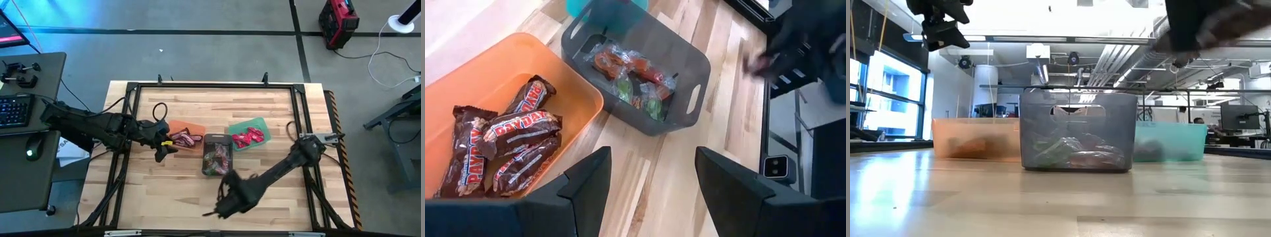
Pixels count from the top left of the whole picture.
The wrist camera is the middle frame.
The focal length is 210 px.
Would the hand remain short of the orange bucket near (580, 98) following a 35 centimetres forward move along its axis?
no
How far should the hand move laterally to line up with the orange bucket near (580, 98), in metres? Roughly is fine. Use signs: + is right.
-0.09
